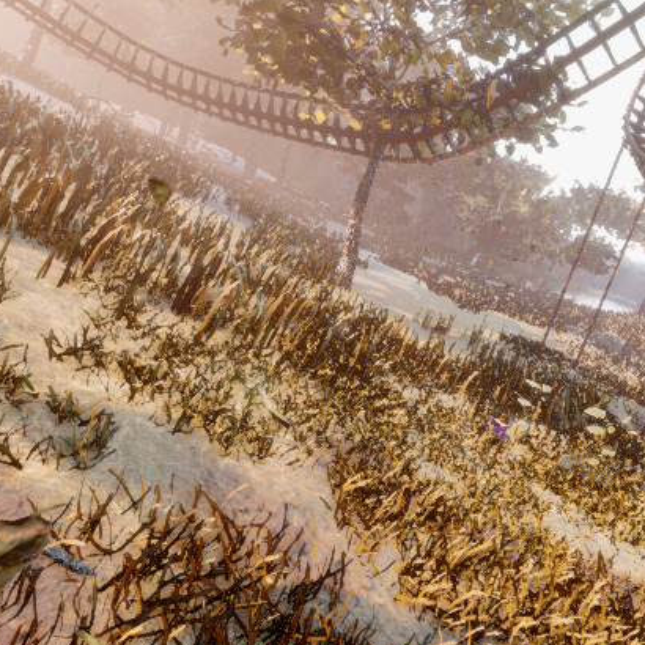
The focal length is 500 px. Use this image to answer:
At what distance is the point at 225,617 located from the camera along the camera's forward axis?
133 inches

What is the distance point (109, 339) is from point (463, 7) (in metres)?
22.6

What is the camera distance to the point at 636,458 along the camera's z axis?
13.6m

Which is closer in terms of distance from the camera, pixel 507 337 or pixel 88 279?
pixel 88 279

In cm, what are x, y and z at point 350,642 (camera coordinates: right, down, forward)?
(21, 209, 346)

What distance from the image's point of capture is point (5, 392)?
482cm

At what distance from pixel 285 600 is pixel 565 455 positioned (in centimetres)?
1035

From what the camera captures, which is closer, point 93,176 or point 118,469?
point 118,469

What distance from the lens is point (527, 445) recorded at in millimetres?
13067

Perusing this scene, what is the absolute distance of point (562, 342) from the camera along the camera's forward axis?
33785 millimetres

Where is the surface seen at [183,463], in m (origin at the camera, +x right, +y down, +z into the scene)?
(-1.30, 1.35, 5.27)

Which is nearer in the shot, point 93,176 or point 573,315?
point 93,176

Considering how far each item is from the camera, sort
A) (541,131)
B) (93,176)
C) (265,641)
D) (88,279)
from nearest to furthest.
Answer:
(265,641)
(88,279)
(93,176)
(541,131)

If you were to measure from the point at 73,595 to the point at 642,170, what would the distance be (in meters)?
24.5

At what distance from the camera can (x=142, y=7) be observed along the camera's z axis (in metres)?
66.2

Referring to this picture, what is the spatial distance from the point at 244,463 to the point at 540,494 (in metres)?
6.47

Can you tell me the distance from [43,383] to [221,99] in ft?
85.0

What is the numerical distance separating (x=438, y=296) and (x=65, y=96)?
3261 centimetres

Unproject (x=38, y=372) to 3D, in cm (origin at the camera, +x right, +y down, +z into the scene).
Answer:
(-282, 47, 563)

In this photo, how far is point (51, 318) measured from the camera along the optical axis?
6.96 metres

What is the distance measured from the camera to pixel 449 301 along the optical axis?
112 feet

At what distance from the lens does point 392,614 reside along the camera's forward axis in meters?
4.49

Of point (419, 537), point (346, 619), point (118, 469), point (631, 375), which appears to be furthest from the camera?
point (631, 375)
